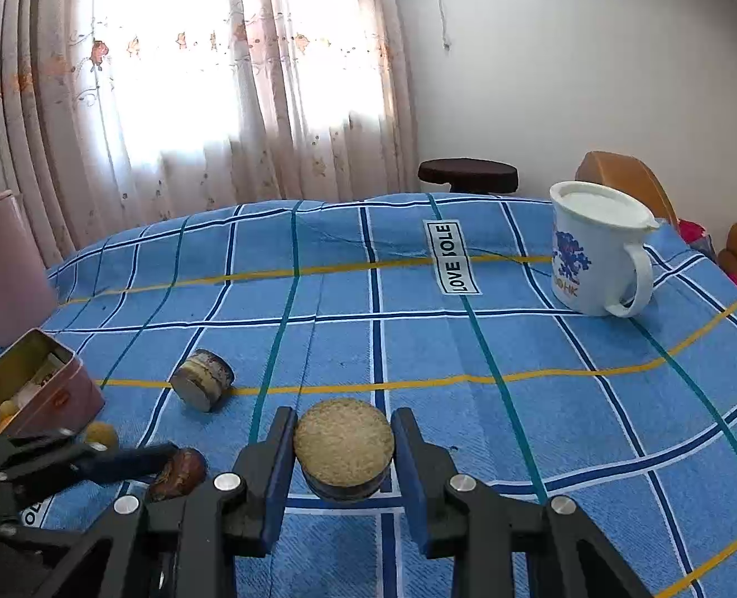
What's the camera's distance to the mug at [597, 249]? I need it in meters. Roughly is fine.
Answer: 0.22 m.
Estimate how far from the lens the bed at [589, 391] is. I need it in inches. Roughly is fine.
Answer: That's 7 in.
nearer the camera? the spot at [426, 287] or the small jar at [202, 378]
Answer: Going with the small jar at [202, 378].
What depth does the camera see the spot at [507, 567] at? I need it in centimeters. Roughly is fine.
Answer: Its depth is about 5 cm.
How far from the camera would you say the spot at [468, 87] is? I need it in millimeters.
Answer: Maybe 1976 mm.
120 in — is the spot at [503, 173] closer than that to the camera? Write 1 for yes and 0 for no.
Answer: 1
